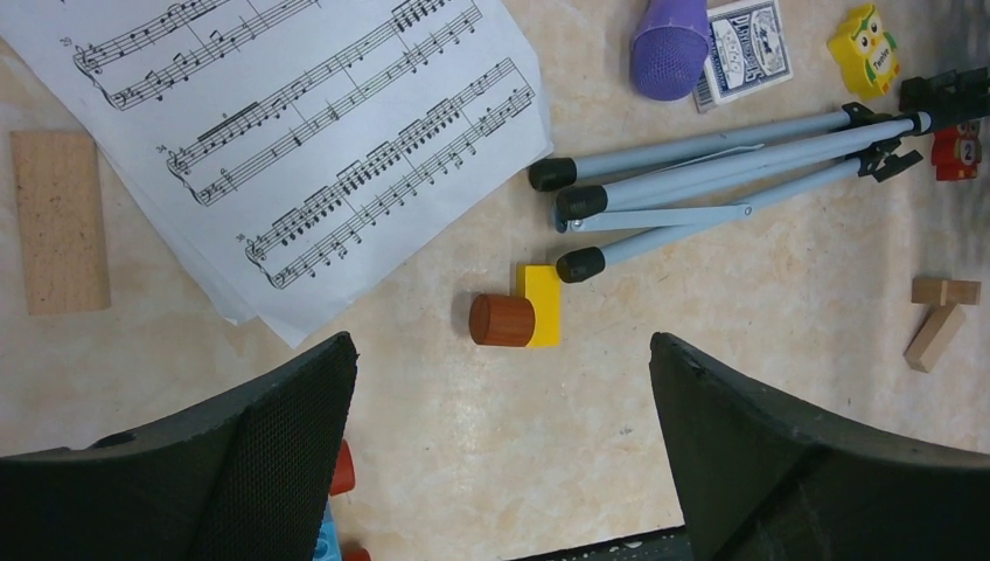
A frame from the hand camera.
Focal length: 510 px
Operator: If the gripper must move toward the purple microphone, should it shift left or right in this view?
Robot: Right.
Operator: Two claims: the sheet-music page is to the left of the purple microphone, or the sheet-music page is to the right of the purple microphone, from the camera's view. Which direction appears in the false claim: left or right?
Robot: Right.
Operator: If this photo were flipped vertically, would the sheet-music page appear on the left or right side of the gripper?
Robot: Left.
